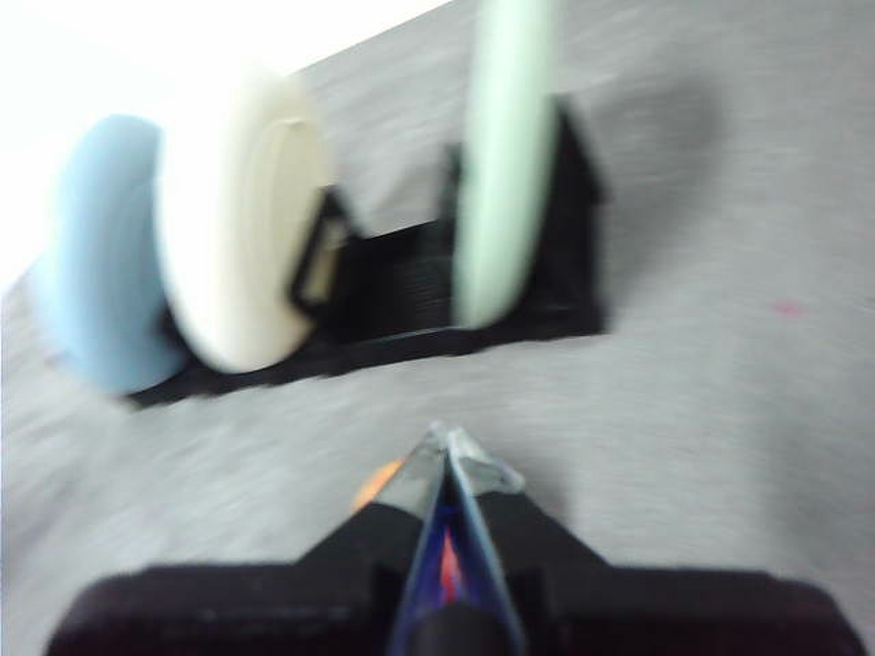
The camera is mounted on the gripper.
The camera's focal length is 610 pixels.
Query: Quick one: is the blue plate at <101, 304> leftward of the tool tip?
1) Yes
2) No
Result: 1)
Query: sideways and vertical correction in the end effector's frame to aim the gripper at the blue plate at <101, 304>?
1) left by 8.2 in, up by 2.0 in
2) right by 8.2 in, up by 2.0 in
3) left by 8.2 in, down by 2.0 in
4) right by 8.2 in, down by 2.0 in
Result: 3)
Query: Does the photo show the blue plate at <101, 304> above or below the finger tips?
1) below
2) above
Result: 2)
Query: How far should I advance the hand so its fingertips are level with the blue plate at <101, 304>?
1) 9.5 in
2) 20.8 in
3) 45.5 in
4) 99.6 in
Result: 1)
